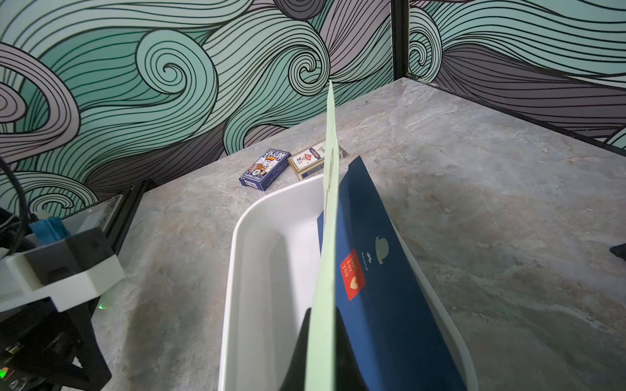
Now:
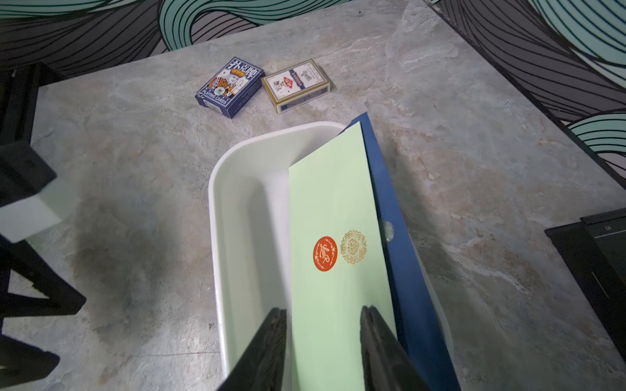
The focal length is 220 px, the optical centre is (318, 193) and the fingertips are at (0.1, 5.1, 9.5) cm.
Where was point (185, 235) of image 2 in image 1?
[217, 287]
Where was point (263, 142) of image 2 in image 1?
[279, 197]
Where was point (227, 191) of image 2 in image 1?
[249, 242]
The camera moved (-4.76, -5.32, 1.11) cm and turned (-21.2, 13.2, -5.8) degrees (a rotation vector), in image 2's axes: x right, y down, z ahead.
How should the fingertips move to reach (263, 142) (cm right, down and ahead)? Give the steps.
Match in image 1: (279, 197)
Lens distortion: small, but non-square pixels can throw off triangulation
Depth by eye ≈ 23.6 cm
Right of the camera ≈ -5.9 cm
Down from the camera ≈ -5.1 cm
From the fingertips = (right, down, depth) - fingertips = (-5.9, -5.1, 23.6) - (0.1, 5.1, 9.5) = (-6.0, -10.2, 14.1) cm
Would the fingertips close on that exact spot? no
